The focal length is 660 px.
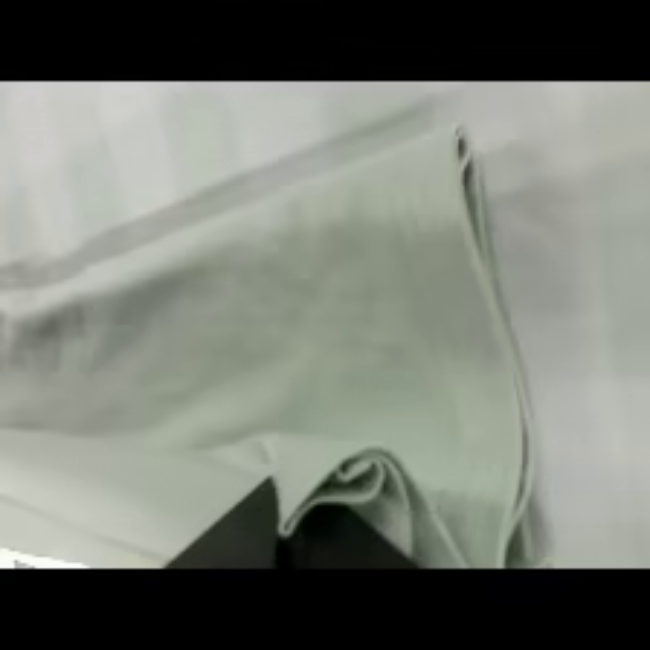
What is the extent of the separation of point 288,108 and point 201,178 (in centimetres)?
5.1

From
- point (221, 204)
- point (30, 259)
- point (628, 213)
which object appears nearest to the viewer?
point (628, 213)

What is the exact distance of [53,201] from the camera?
33.5 cm

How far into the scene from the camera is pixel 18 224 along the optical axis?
36.7 centimetres

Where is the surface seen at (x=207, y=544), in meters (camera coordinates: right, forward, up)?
(-0.016, 0.140, -0.039)

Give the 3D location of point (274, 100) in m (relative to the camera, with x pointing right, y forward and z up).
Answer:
(-0.003, 0.229, 0.090)

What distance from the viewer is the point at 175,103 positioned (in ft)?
0.853

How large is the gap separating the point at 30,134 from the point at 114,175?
69 millimetres

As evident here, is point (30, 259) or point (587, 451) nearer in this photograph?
point (587, 451)

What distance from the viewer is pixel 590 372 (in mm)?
185

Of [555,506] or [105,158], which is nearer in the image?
[555,506]

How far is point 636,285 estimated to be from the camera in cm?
17.2

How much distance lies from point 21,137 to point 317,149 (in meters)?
0.189

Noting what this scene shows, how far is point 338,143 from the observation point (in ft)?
0.720

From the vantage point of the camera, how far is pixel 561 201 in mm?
178

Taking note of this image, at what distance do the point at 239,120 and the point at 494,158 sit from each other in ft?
0.320

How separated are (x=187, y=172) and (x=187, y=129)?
0.017 meters

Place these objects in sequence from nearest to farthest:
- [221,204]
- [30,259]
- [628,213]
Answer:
1. [628,213]
2. [221,204]
3. [30,259]

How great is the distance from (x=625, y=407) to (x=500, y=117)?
0.086 meters

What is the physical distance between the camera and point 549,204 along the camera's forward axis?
180 mm

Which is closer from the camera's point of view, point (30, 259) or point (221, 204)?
point (221, 204)

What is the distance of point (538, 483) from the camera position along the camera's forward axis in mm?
202

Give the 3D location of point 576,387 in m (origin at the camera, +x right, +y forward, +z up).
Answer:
(0.083, 0.189, -0.007)
